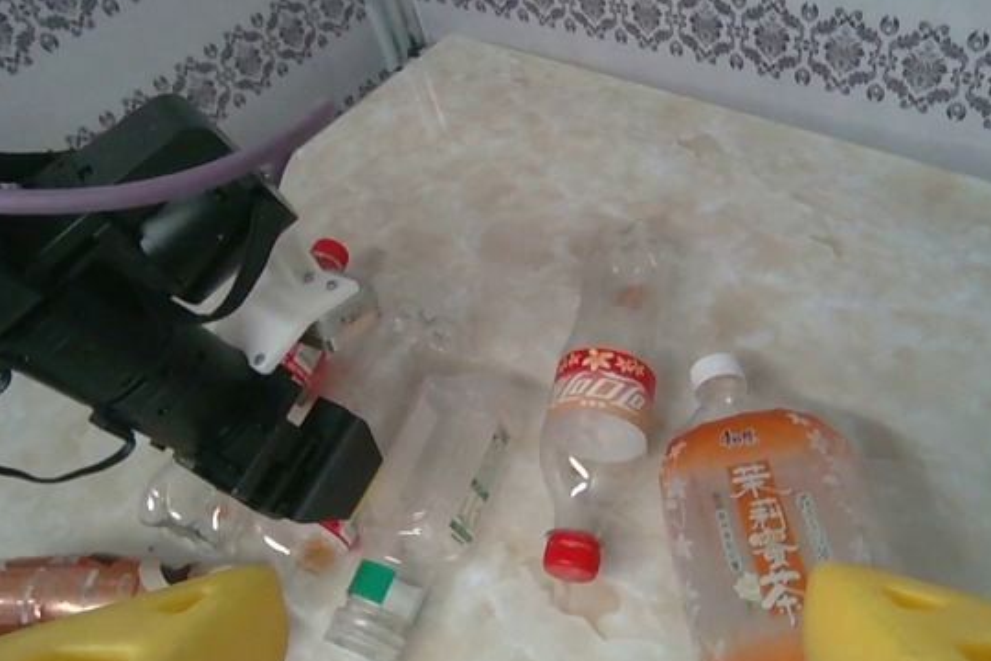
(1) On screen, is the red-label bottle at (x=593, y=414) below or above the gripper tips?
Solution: above
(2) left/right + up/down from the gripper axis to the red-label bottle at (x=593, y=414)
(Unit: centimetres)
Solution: right: 3.1 centimetres, down: 15.1 centimetres
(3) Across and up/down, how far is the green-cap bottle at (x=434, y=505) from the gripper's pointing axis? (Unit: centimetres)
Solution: left: 5.9 centimetres, down: 19.3 centimetres
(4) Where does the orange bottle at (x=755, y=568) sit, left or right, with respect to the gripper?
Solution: right
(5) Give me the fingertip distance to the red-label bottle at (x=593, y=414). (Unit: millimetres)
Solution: 322 millimetres
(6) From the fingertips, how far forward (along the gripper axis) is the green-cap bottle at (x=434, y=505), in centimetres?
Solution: 25.4 centimetres
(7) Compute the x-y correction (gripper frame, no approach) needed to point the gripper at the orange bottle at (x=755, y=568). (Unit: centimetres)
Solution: right: 9.5 centimetres, down: 16.1 centimetres
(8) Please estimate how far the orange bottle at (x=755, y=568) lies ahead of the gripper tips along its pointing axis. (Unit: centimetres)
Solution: 17.2 centimetres
